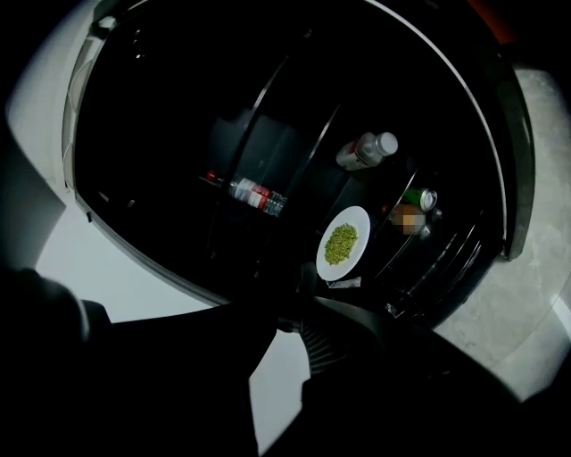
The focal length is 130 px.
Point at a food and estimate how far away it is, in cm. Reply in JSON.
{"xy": [342, 242], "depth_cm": 24.5}
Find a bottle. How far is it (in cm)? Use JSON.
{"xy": [368, 151], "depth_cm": 21.1}
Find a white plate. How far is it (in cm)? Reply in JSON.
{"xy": [355, 216], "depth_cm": 23.6}
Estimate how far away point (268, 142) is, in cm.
33.5
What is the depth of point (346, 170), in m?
0.35
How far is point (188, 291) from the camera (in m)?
0.14
